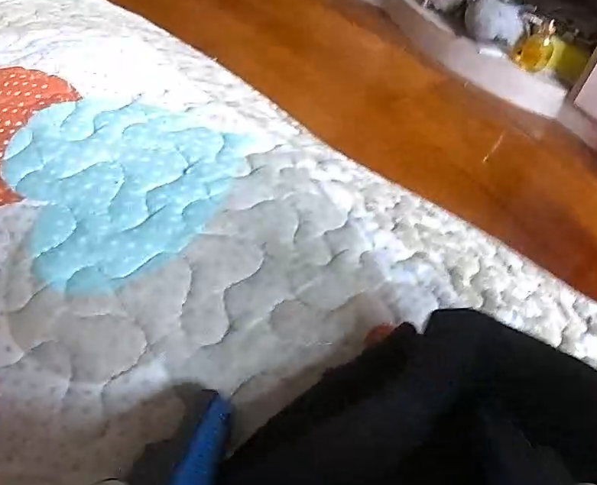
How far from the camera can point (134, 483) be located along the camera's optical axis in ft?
0.249

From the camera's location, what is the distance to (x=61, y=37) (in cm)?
20.9

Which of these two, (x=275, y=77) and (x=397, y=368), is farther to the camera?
(x=275, y=77)

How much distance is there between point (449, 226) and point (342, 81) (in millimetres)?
947

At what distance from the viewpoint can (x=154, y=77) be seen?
202 millimetres

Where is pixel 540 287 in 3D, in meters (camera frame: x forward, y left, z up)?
(0.196, -0.110, -0.019)

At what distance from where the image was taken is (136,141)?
16.6 centimetres

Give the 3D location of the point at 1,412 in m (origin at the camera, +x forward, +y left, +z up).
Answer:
(0.105, 0.084, -0.044)

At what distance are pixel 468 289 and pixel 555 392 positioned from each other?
6.3cm

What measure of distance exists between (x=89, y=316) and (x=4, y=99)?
0.372ft

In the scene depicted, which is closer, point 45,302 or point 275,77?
point 45,302

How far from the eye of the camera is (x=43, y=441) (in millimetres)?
104

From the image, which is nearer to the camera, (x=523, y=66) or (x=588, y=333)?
(x=588, y=333)

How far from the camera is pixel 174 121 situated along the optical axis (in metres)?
0.180

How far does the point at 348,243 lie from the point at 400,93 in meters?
0.997

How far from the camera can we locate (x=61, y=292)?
5.02 inches

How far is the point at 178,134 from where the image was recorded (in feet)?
0.572

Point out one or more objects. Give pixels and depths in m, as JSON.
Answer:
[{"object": "quilted bedspread", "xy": [215, 279], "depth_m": 0.139}, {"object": "wooden floor", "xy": [322, 41], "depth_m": 1.178}]
